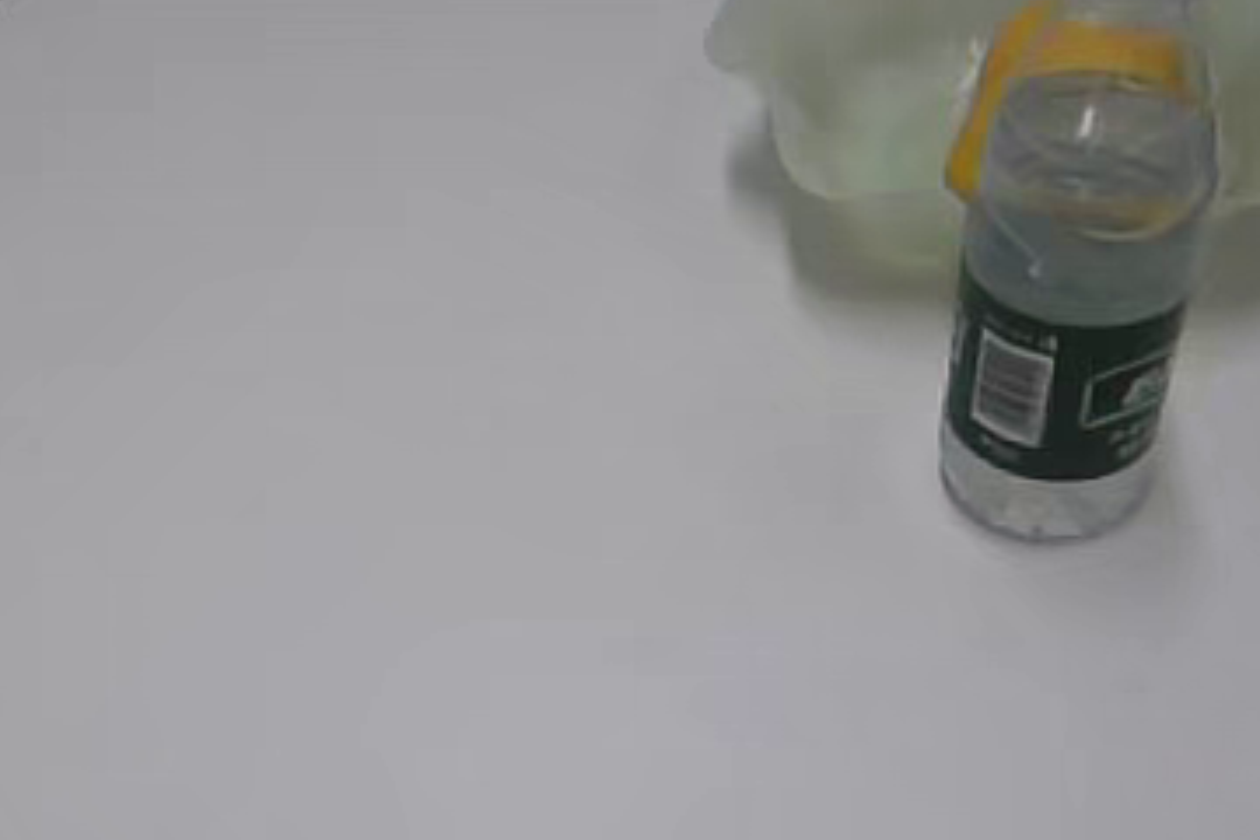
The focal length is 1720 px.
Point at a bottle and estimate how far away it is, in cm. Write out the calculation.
Location: (1100, 169)
Opposite edges: (973, 185), (1206, 212)
Size in pixels = √((1206 - 973)² + (212 - 185)²) = 235 px
Actual size ≈ 5.5 cm
Distance = focal length · actual size / size in pixels = 1720 · 5.5 / 235 = 40.3 cm
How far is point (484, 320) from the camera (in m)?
0.540
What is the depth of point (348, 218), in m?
0.576
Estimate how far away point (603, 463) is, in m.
0.497
